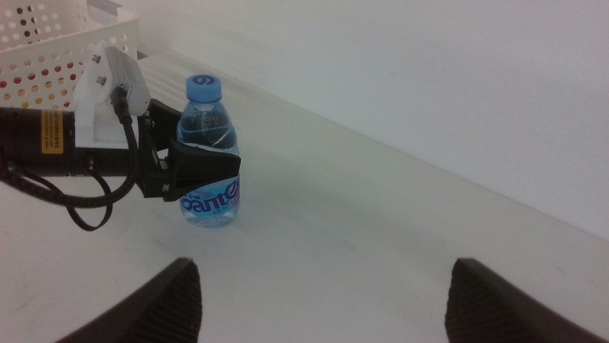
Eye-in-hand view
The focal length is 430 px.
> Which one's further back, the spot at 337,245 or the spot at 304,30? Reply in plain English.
That would be the spot at 304,30.
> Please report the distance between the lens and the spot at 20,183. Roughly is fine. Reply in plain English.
Estimated at 0.32 m.
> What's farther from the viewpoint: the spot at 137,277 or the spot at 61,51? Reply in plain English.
The spot at 61,51, by depth.
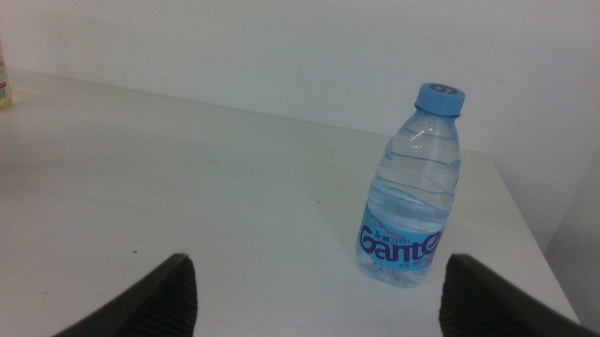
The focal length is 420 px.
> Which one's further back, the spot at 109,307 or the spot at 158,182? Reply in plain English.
That would be the spot at 158,182.
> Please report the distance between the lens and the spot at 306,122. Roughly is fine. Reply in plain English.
Estimated at 0.65 m.
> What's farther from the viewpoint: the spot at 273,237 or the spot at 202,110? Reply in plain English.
The spot at 202,110, by depth.
